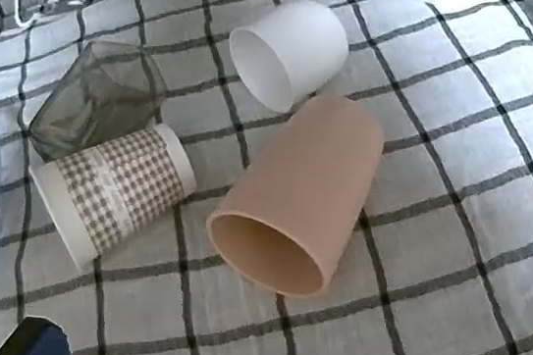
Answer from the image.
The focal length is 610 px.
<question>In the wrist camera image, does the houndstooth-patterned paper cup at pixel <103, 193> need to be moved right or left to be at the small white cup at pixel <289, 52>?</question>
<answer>right</answer>
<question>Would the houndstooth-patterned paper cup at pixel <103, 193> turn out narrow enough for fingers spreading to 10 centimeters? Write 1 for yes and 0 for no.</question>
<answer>1</answer>
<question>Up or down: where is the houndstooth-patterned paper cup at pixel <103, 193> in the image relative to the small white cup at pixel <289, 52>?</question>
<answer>down</answer>
